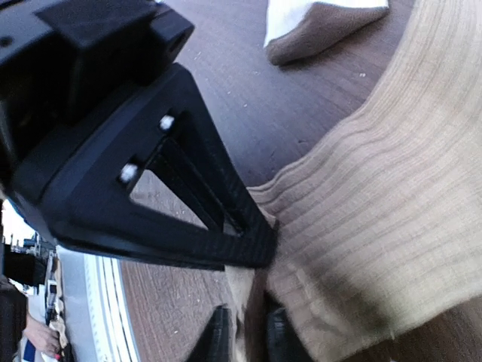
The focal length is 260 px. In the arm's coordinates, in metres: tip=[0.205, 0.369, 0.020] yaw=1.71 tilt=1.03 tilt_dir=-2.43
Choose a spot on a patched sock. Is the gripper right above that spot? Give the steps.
Patched sock: pixel (302, 26)
Spot straight below the gripper: (265, 313)
Error right in the picture ~ 0.044 m
Error up in the picture ~ 0.126 m
Picture right, in the arm's axes = (cos(yaw), sin(yaw)) = (cos(1.71), sin(1.71)) = (-0.139, 0.990)
Picture up, in the arm's axes = (-sin(yaw), cos(yaw)) = (-0.990, -0.139)
Move = error right * picture right + error up * picture up = 0.044 * (-0.139, 0.990) + 0.126 * (-0.990, -0.139) = (-0.131, 0.026) m
Target = tip + move = (0.205, 0.369) + (-0.131, 0.026) = (0.074, 0.395) m
Length of the move = sqrt((-0.131)**2 + 0.026**2) = 0.134 m
Lined up (within 0.02 m)? 0.134 >= 0.02, so no
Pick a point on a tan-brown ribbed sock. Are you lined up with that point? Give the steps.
Tan-brown ribbed sock: pixel (377, 210)
Spot straight below the gripper: (265, 313)
Error right in the picture ~ 0.052 m
Error up in the picture ~ 0.035 m
Picture right, in the arm's axes = (cos(yaw), sin(yaw)) = (cos(1.71), sin(1.71)) = (-0.139, 0.990)
Picture up, in the arm's axes = (-sin(yaw), cos(yaw)) = (-0.990, -0.139)
Move = error right * picture right + error up * picture up = 0.052 * (-0.139, 0.990) + 0.035 * (-0.990, -0.139) = (-0.042, 0.047) m
Target = tip + move = (0.205, 0.369) + (-0.042, 0.047) = (0.163, 0.416) m
Length of the move = sqrt((-0.042)**2 + 0.047**2) = 0.063 m
Lined up (within 0.02 m)? 0.063 >= 0.02, so no
